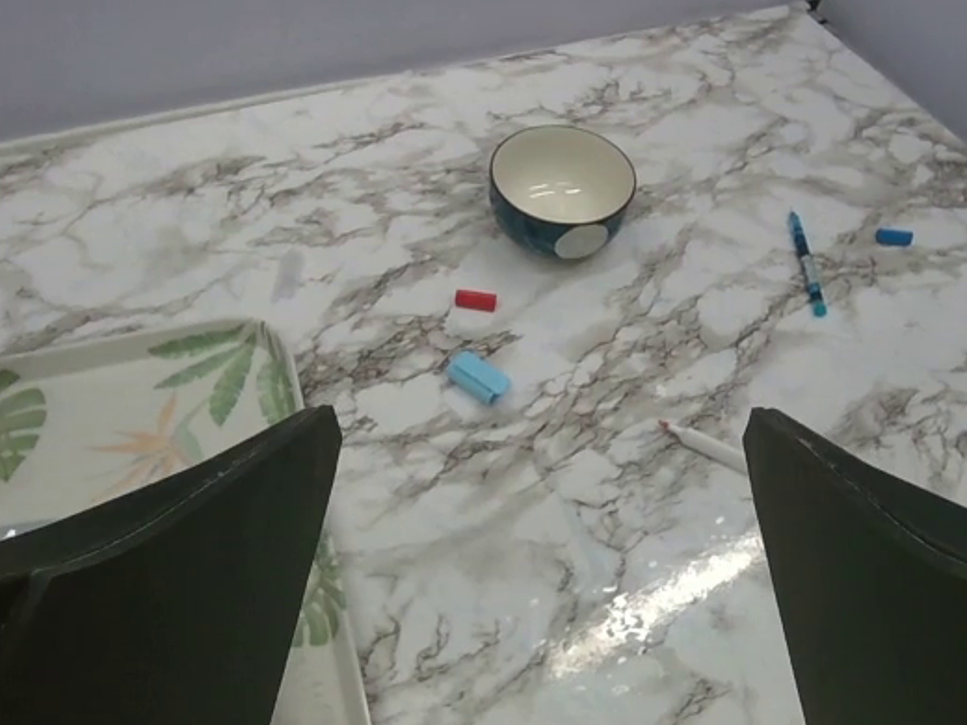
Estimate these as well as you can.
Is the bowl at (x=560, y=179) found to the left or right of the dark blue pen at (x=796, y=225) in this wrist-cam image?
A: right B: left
B
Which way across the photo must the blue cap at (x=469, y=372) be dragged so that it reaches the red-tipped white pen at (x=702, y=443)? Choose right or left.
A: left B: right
B
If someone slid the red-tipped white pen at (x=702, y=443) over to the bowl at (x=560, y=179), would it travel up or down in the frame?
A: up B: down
A
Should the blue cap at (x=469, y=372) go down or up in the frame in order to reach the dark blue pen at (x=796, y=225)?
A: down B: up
B
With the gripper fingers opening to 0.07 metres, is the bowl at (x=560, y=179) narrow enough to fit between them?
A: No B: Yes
A
